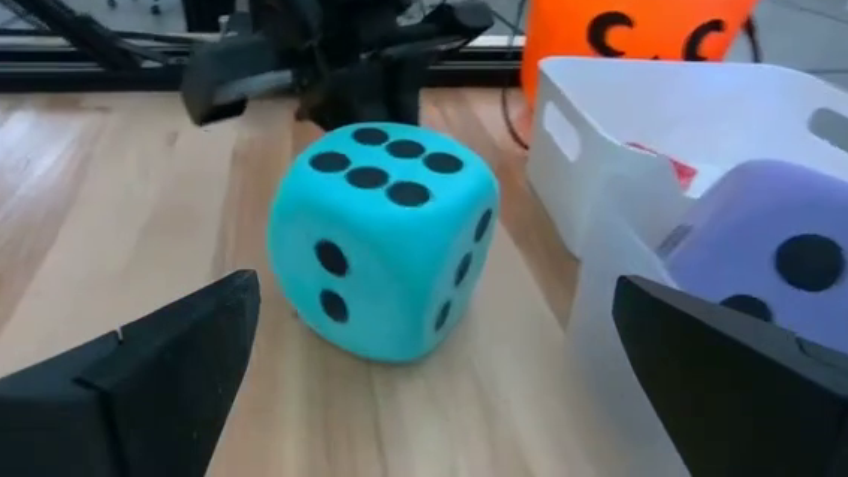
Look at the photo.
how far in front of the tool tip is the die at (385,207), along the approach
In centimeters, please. 6.3 centimeters
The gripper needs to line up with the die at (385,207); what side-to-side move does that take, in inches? 0.5 inches left
